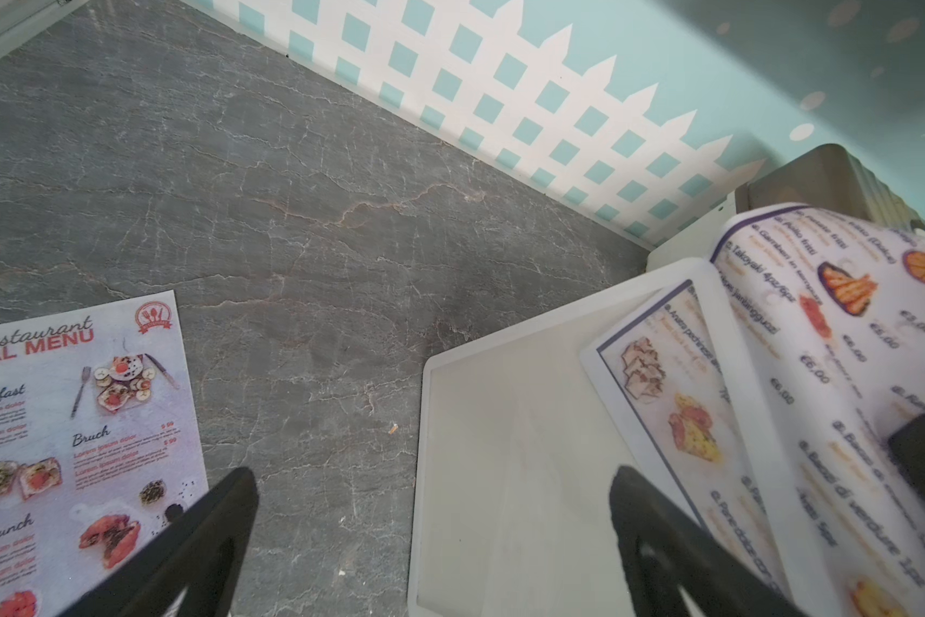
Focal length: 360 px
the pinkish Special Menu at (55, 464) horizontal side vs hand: left
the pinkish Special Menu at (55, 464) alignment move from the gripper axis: left: 214 millimeters, then down: 92 millimeters
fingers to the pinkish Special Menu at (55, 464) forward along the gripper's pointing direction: 79 millimeters
